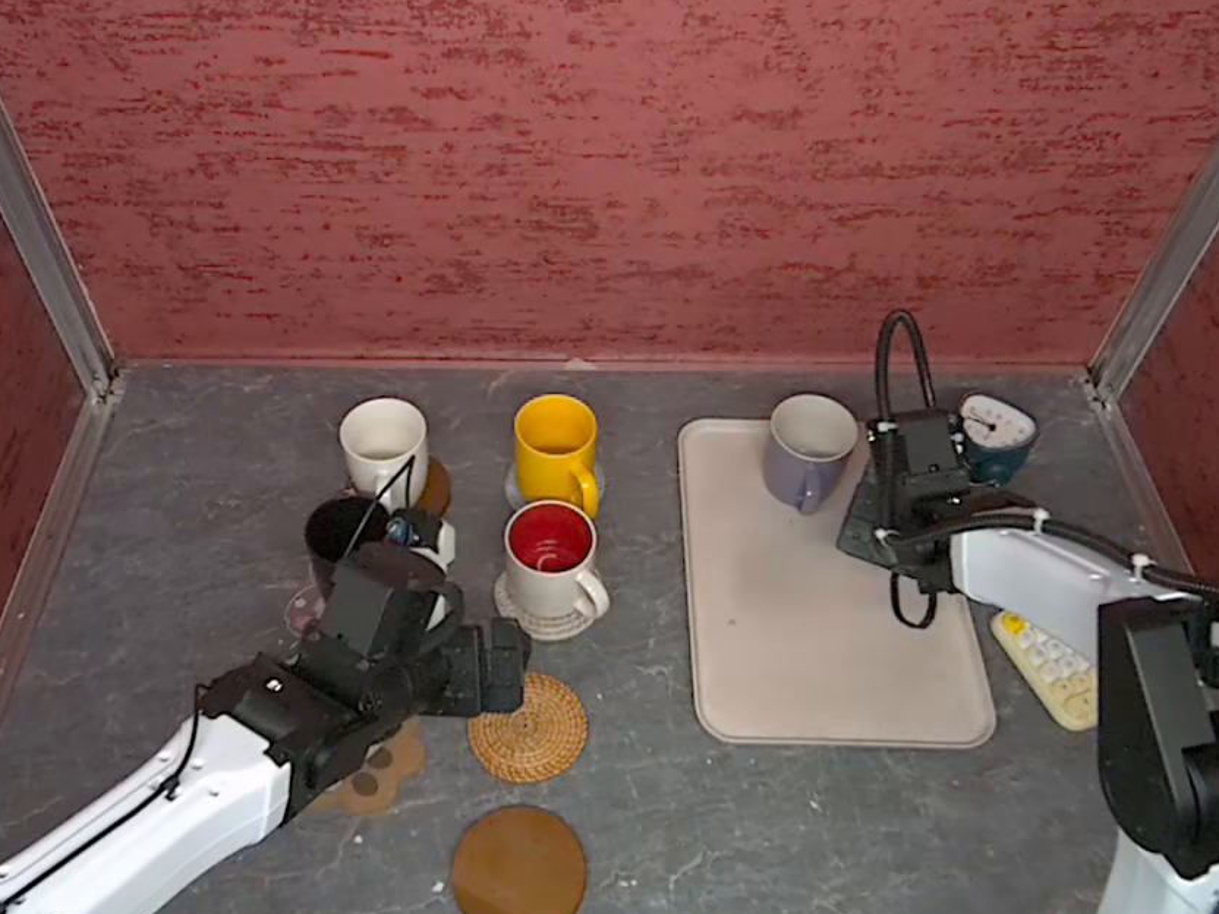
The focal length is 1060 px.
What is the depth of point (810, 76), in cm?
97.7
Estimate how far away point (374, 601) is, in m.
0.63
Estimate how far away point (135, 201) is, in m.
1.10
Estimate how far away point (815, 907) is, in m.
0.86
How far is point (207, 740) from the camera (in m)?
0.56
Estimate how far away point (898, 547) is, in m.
0.77
